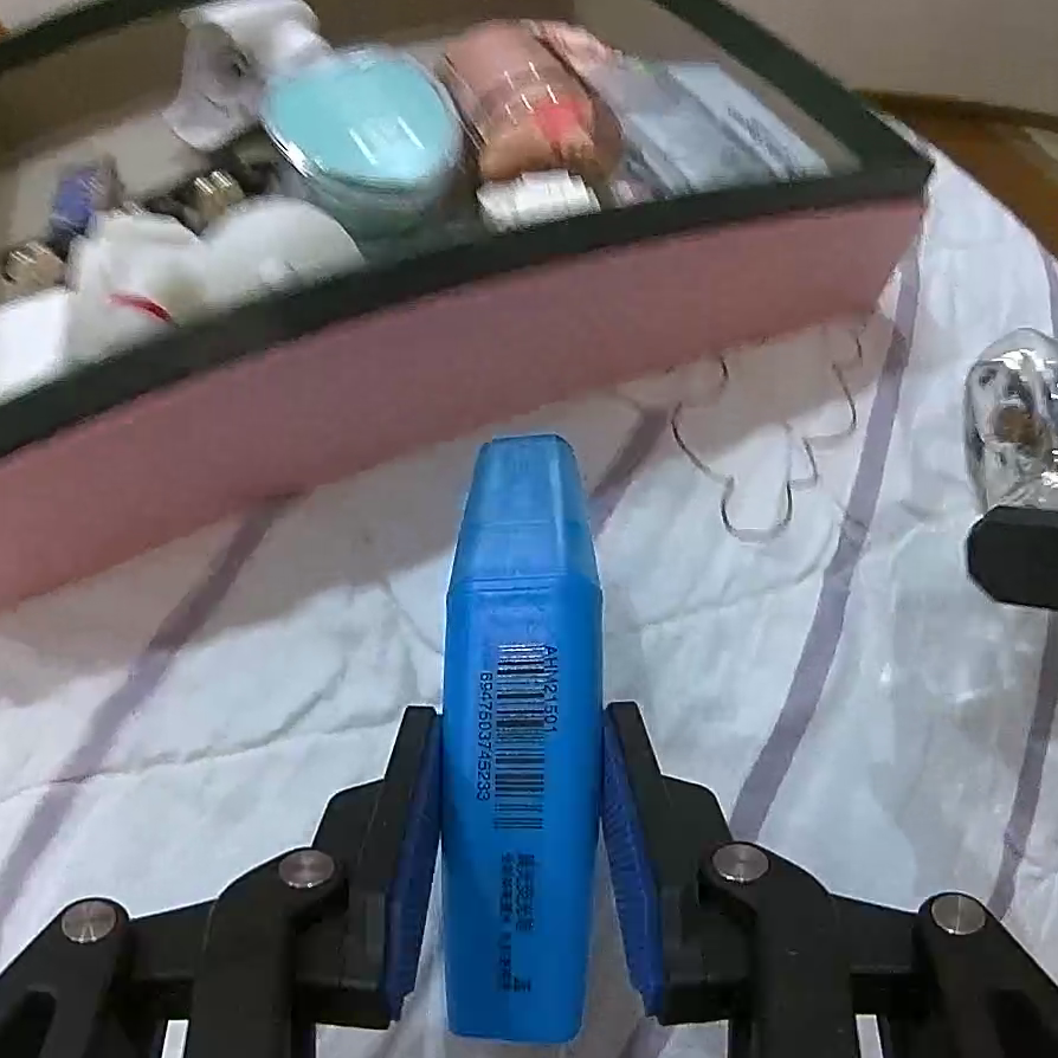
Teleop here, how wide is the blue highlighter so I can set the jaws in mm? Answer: Just about 25 mm.
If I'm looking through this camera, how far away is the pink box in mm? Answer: About 152 mm.
